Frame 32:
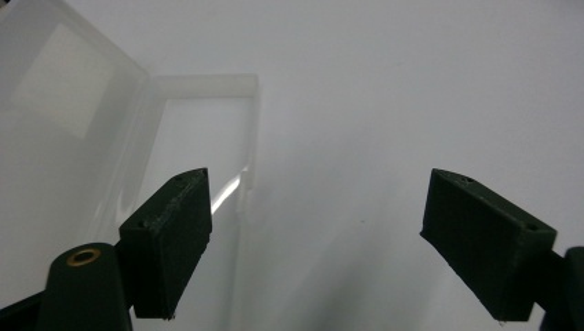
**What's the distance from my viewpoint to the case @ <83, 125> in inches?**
~8.2 inches.

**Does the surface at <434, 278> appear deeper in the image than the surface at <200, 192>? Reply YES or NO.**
YES.

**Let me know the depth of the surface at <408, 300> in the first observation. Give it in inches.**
~5.7 inches.

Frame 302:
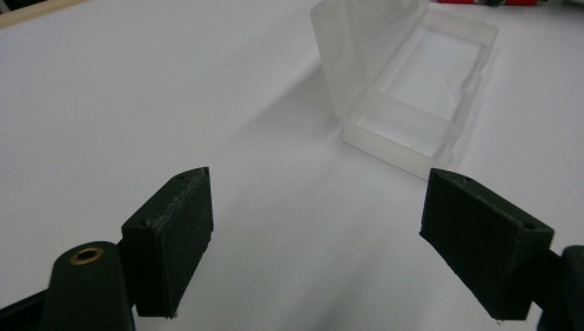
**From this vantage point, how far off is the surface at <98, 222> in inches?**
~6.8 inches.

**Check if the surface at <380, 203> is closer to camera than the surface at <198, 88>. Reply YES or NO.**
YES.

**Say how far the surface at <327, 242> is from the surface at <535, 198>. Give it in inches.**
~5.6 inches.

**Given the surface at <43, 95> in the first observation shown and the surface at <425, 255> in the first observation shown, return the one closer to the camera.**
The surface at <425, 255> in the first observation shown.

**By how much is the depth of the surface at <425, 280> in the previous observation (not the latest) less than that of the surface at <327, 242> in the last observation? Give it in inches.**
0.9 inches.

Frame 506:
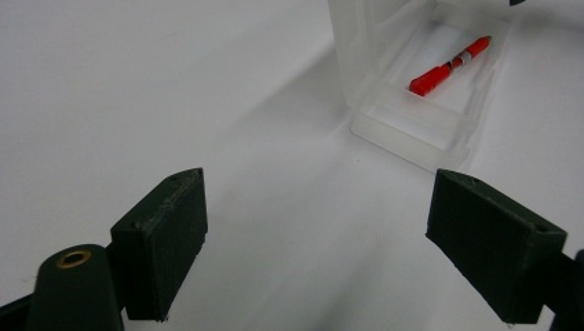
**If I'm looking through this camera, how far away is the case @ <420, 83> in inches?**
~9.1 inches.

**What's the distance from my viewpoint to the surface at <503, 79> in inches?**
~10.5 inches.

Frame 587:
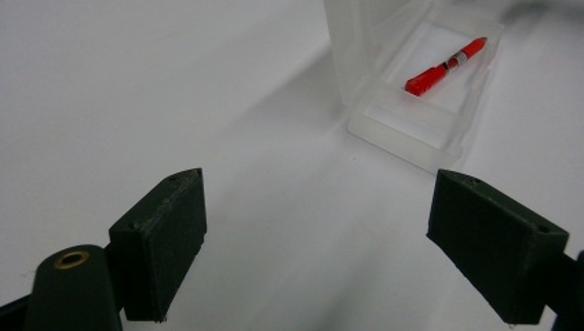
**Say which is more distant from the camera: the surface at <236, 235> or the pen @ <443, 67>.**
The pen @ <443, 67>.

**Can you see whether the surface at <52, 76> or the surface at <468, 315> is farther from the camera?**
The surface at <52, 76>.

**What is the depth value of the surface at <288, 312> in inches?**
~5.4 inches.

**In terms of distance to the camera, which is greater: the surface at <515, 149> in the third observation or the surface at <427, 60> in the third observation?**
The surface at <427, 60> in the third observation.

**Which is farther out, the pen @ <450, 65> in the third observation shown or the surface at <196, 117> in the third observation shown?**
The pen @ <450, 65> in the third observation shown.

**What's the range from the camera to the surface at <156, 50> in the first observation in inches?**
~9.6 inches.

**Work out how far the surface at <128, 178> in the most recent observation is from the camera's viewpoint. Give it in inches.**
~6.8 inches.

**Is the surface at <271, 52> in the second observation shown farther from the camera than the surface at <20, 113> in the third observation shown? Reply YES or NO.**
YES.

